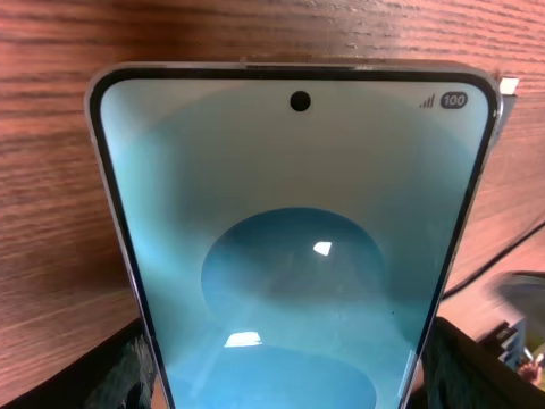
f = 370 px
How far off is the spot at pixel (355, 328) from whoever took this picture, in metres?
0.089 m
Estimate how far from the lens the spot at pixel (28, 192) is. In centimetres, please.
7.3 cm
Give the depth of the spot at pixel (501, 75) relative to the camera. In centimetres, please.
13.9 cm
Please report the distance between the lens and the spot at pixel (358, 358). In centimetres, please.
9.4 cm
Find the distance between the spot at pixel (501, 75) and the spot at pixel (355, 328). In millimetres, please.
119 mm
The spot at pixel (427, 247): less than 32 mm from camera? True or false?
false
